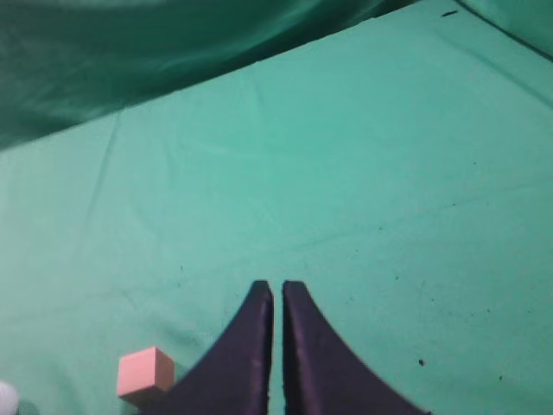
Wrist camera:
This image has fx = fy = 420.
- In this picture, how far from the camera is the spot at pixel (381,260) in inches?
- 13.1 inches
- distance the spot at pixel (381,260) and the spot at pixel (289,197)
[inches]
- 4.4 inches
- The spot at pixel (289,98) further away than the spot at pixel (520,125)? Reply YES or NO.
- YES
